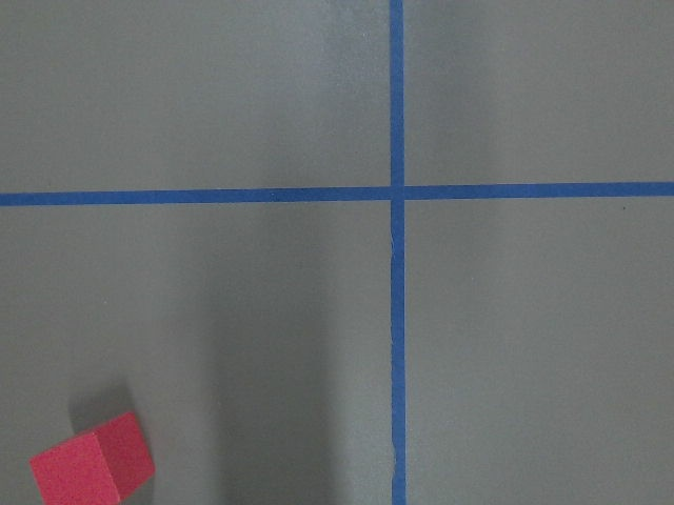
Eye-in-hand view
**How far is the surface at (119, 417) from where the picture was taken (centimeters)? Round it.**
Its depth is about 35 cm.

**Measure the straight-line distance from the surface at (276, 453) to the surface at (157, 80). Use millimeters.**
About 298 mm.

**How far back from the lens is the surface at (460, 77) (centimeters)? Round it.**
Around 36 cm.

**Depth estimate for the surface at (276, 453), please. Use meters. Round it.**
About 0.36 m.

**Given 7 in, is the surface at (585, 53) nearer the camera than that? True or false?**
false

